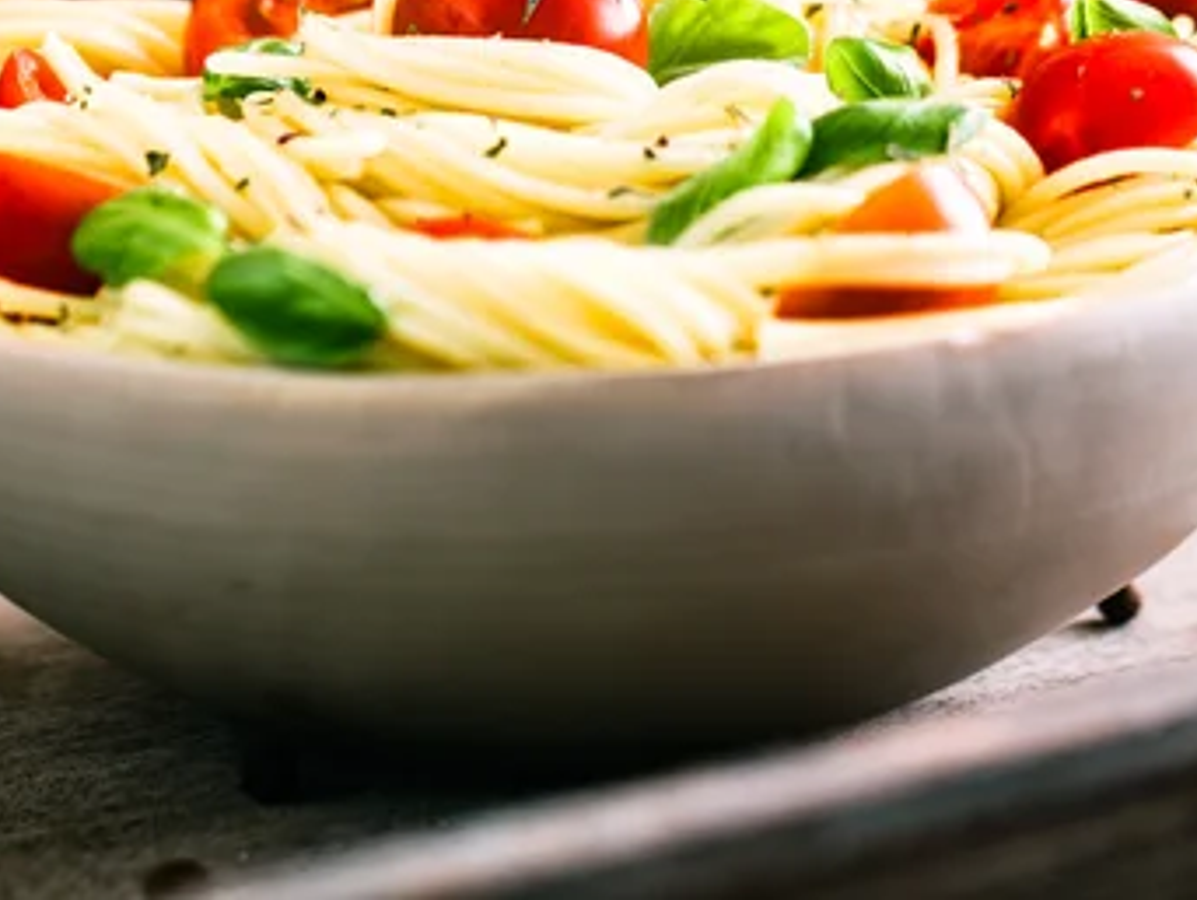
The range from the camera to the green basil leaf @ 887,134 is 45.2cm.
